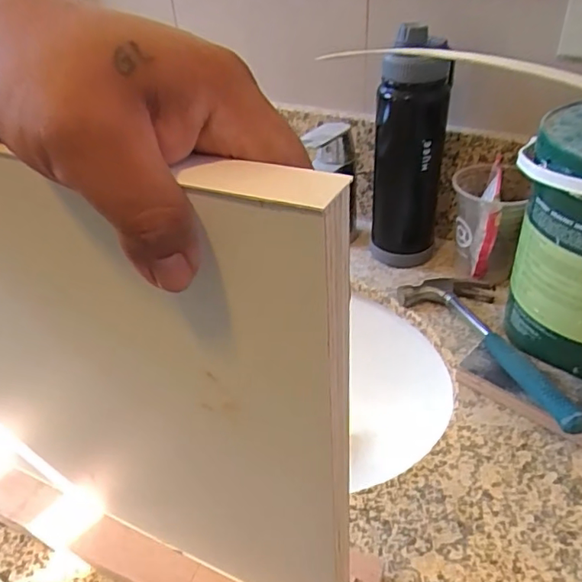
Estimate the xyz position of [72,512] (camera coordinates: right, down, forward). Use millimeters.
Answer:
(-170, 173, 413)

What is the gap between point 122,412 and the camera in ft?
1.06

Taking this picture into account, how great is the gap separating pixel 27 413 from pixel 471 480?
0.35 meters

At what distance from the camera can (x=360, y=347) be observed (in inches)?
27.40

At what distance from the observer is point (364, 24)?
2.268 feet

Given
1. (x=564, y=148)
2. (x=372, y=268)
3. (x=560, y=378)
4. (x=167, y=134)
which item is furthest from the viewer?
(x=372, y=268)

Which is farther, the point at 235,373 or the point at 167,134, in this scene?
the point at 235,373

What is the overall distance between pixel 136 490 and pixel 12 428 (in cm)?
11.2

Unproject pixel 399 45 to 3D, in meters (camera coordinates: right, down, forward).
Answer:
(0.115, -0.260, 0.561)

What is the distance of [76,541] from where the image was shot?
396 millimetres

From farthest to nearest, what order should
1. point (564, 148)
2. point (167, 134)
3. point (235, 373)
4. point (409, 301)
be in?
point (409, 301) → point (564, 148) → point (235, 373) → point (167, 134)

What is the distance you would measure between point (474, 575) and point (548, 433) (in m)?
0.15

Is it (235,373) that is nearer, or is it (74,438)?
(235,373)

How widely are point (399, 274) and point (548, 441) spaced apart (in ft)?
0.89

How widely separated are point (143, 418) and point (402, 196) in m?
0.45

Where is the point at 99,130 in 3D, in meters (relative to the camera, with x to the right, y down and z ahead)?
(-0.054, -0.045, 0.150)

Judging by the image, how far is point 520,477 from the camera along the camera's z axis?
43.3 centimetres

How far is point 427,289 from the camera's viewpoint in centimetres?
61.0

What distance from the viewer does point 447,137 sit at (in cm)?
64.0

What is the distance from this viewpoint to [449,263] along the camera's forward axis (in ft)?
2.21

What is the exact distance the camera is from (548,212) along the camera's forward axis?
0.46 meters

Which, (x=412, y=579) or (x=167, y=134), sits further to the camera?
(x=412, y=579)

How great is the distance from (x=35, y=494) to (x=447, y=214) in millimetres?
561
